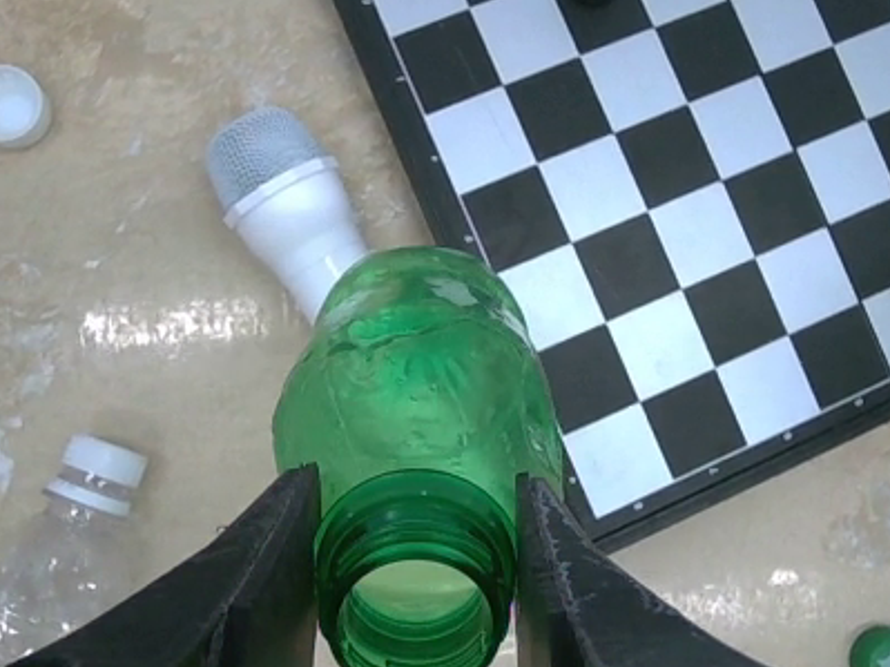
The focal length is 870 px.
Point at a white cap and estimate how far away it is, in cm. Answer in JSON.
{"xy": [7, 110], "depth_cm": 34.5}
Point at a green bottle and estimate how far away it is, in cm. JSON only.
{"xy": [418, 407], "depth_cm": 15.2}
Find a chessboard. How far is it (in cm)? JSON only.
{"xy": [839, 76], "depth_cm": 37.6}
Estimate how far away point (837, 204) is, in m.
0.37
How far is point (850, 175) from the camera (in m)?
0.37
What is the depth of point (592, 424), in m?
0.35
